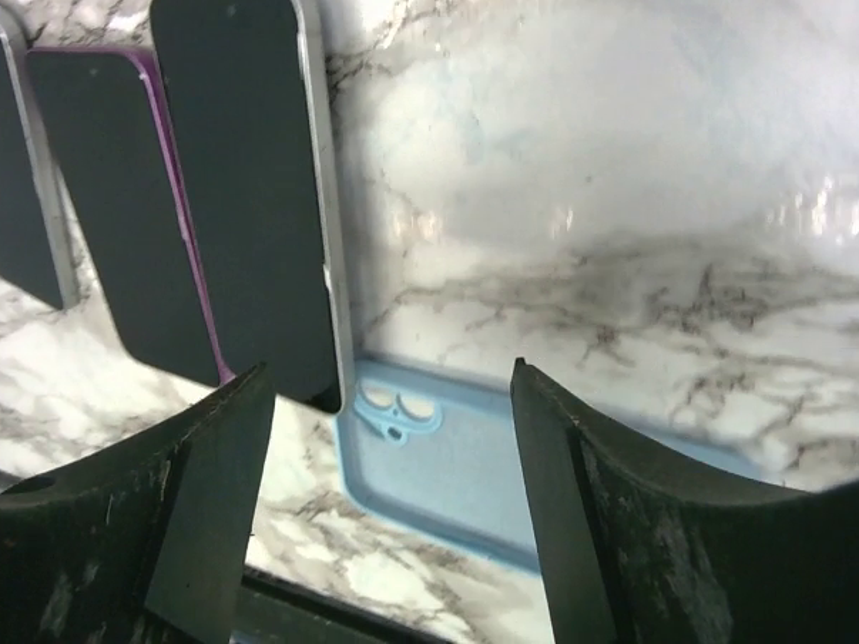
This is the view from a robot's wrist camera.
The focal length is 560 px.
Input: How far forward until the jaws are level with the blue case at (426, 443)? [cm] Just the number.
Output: 2.2
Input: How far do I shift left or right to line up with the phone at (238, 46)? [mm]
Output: 47 to the left
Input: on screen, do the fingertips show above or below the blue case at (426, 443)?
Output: Above.
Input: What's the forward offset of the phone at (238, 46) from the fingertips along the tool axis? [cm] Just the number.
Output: 8.9
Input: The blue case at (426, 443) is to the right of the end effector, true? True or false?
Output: True.
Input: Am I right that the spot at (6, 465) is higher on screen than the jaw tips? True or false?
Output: False.
